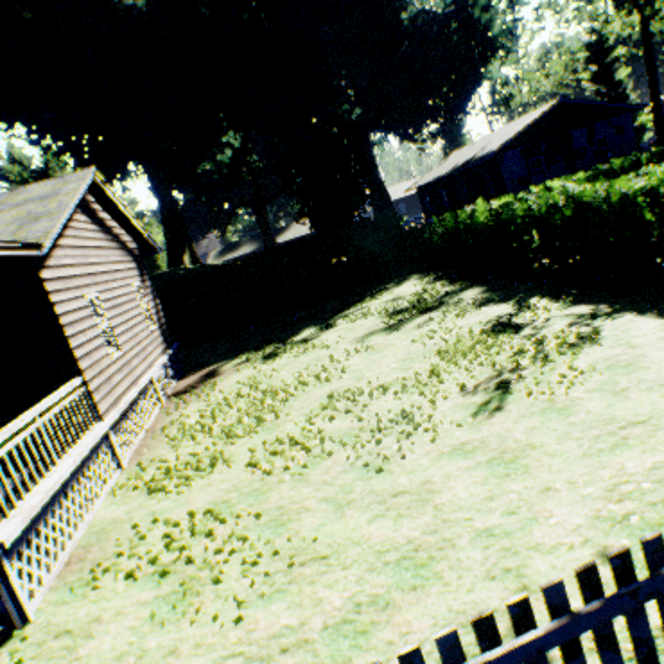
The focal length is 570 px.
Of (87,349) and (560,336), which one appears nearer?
(560,336)

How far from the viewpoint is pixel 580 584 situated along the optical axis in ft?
9.24

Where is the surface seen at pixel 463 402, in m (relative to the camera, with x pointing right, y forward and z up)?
(2.16, 9.11, -1.14)

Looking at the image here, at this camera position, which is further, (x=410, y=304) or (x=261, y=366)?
(x=410, y=304)

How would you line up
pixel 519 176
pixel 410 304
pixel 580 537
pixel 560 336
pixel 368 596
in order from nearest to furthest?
pixel 580 537 < pixel 368 596 < pixel 560 336 < pixel 410 304 < pixel 519 176

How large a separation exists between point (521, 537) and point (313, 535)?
251 cm

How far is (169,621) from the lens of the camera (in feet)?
20.3

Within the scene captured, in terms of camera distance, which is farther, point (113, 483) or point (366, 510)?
point (113, 483)

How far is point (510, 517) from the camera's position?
5.69 m

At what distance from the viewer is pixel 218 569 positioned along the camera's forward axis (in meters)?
6.84

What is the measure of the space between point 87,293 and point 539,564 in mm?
11793

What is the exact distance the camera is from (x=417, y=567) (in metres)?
5.48

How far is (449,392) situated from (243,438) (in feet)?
13.7

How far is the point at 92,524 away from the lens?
31.8 ft

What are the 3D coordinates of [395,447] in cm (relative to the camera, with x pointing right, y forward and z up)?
(95, 822, -166)

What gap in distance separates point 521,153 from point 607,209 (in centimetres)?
2689

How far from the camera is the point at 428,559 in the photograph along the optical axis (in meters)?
5.55

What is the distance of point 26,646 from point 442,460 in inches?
203

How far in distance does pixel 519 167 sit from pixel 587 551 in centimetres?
3621

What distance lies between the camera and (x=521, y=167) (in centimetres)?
3701

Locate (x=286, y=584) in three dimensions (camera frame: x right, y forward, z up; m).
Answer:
(-0.44, 6.04, -2.59)

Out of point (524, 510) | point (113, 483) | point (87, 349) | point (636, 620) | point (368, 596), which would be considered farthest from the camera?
point (87, 349)

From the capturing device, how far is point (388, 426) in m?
9.30
